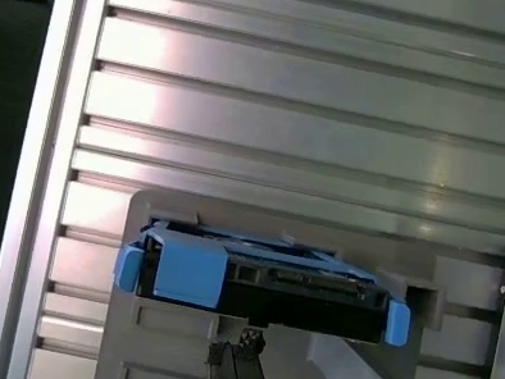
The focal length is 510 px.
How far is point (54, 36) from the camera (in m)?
0.357
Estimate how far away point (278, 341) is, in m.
0.345
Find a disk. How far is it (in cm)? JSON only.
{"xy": [267, 281], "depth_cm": 20.2}
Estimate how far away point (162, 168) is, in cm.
35.6
